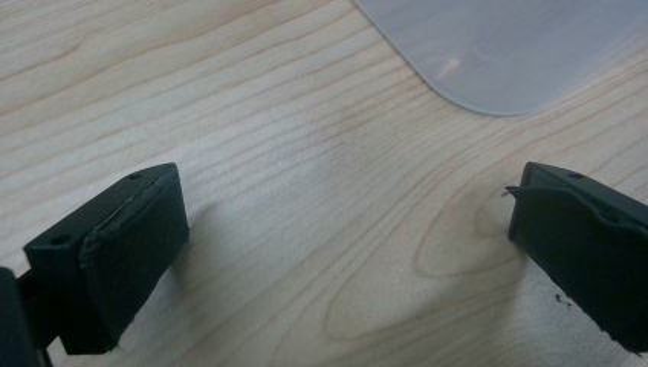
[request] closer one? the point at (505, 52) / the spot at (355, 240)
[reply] That would be the spot at (355, 240).
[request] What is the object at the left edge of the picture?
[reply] A gripper finger
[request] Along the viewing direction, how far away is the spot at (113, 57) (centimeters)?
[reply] 12.3 centimeters from the camera.
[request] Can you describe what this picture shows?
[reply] Two black gripper fingers are held open above a light wood-grain surface, with part of a translucent, pale grey flat item with a rounded corner at the top right.
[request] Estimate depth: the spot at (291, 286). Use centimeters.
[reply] 9.6 centimeters, roughly.
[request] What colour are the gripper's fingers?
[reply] Black
